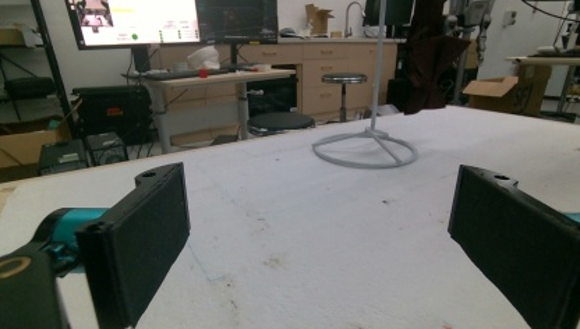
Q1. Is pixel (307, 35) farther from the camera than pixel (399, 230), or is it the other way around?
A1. pixel (307, 35)

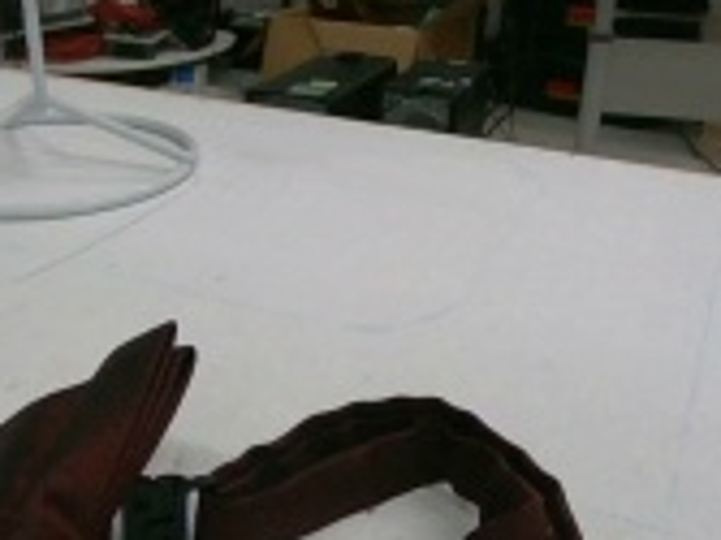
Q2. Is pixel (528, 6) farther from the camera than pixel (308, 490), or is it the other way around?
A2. pixel (528, 6)

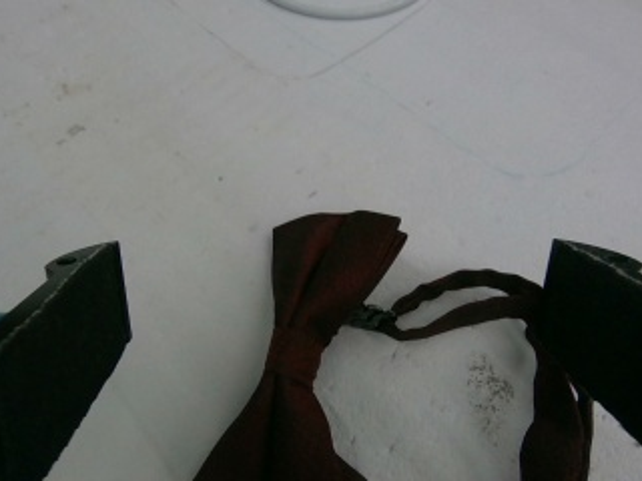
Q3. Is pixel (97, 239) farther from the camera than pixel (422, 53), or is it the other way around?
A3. pixel (422, 53)

